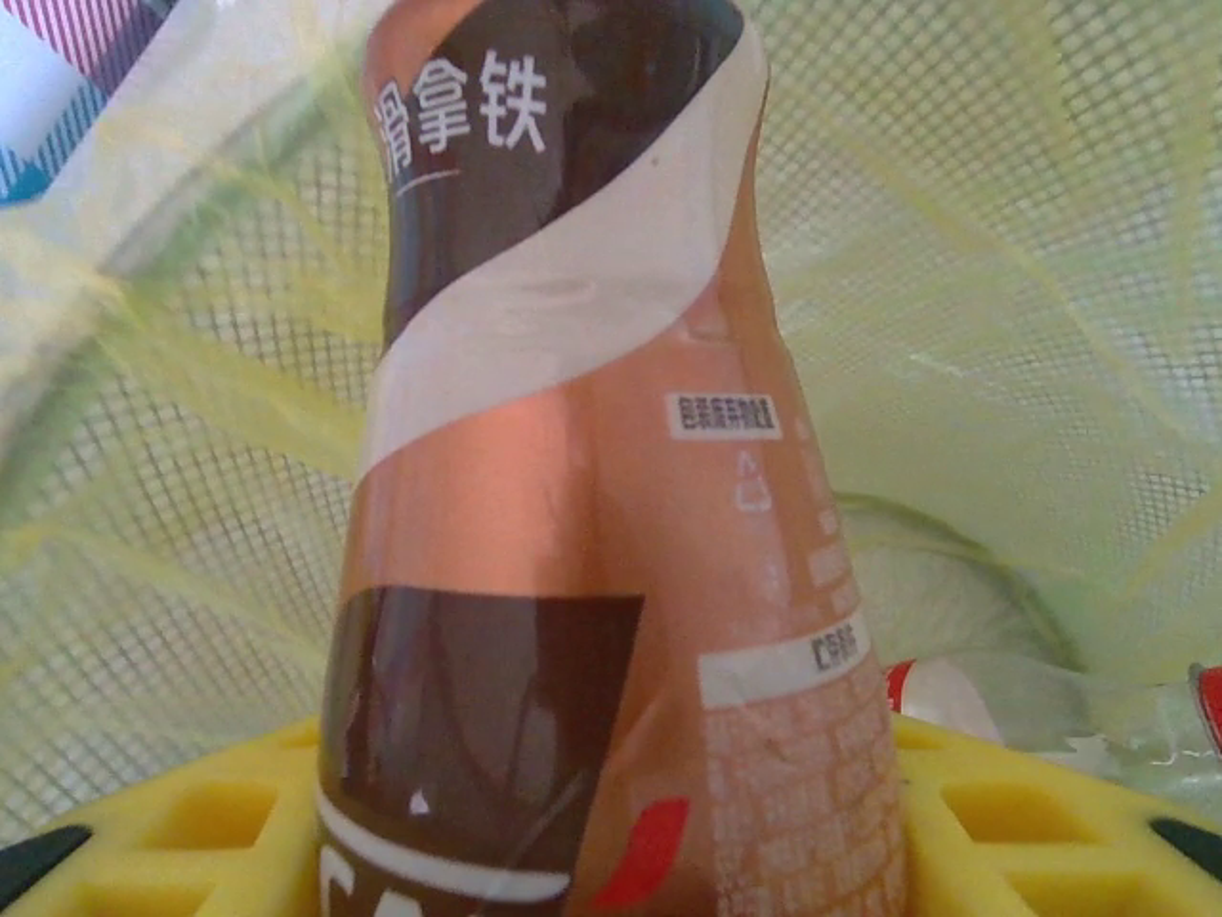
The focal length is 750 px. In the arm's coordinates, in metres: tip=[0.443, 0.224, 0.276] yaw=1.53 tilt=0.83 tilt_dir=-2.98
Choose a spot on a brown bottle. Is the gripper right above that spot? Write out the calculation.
Brown bottle: pixel (608, 698)
Where the gripper would land: (614, 744)
Error right in the picture ~ 0.009 m
Error up in the picture ~ 0.003 m
Picture right, in the arm's axes = (cos(yaw), sin(yaw)) = (cos(1.53), sin(1.53)) = (0.041, 0.999)
Picture up, in the arm's axes = (-sin(yaw), cos(yaw)) = (-0.999, 0.041)
Move = error right * picture right + error up * picture up = 0.009 * (0.041, 0.999) + 0.003 * (-0.999, 0.041) = (-0.003, 0.009) m
Target = tip + move = (0.443, 0.224) + (-0.003, 0.009) = (0.440, 0.233) m
Distance to move = sqrt((-0.003)**2 + 0.009**2) = 0.009 m
Lined up (within 0.02 m)? 0.009 < 0.02, so yes
